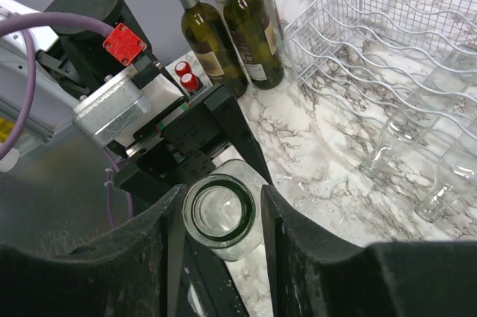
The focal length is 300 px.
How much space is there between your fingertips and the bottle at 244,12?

It's 42.7 cm.

